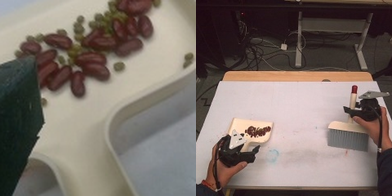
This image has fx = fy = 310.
Could you estimate how far the dustpan at x=91, y=114 is from the camera? Answer in meters. Leave out the unit.
0.157

If you measured straight from the spot at x=51, y=142 to the dustpan at x=91, y=114 with a ruler, what would you get? Answer in meters. Leave out the unit.
0.024

Distance of the spot at x=161, y=0 from the lens? Answer in meters. Leave out the unit.
0.182

whether the spot at x=182, y=81 is farther from the viewer than the spot at x=73, y=46
(Y/N)
N

Distance of the spot at x=68, y=164 from the lens? Answer in meters. Leave out the unit.
0.147

Work out how far the spot at x=51, y=142 is from the camera's viewpoint. Answer in meters. Leave out the unit.
0.154

Tell me the distance from the viewpoint to the spot at x=63, y=138. Answer in meters. Leave out the unit.
0.153

